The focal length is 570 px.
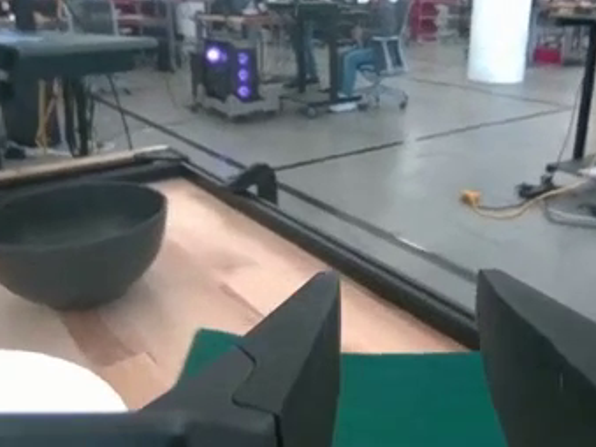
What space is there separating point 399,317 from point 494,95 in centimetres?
483.7

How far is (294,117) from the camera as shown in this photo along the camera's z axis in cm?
466.1

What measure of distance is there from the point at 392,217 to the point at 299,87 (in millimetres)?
2374

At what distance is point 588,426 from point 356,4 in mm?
4883

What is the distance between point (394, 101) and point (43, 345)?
4.782 metres

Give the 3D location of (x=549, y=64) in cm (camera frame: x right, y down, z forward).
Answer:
(250.7, -158.4, 537.5)

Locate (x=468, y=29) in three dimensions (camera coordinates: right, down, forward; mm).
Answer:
(1578, -1796, 5047)

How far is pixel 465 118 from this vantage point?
4419 millimetres

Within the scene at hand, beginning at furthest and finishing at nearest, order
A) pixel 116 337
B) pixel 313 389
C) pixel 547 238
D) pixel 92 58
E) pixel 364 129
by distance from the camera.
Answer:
pixel 364 129 → pixel 547 238 → pixel 92 58 → pixel 116 337 → pixel 313 389

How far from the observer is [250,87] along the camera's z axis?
177.45 inches

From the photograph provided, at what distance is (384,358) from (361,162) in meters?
3.213

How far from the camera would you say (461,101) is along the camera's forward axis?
15.983 ft

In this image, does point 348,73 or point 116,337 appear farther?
point 348,73

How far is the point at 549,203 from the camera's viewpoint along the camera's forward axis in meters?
2.857

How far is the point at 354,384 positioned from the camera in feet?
1.204

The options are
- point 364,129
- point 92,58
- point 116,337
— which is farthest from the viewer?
point 364,129

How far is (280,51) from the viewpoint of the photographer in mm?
4919

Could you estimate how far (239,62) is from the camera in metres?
4.429

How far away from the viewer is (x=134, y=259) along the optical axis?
0.477 m

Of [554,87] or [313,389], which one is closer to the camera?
[313,389]

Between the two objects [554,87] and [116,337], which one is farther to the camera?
[554,87]

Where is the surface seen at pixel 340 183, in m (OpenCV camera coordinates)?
(0.245, -0.226, 3.218)

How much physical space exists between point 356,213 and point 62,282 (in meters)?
2.401
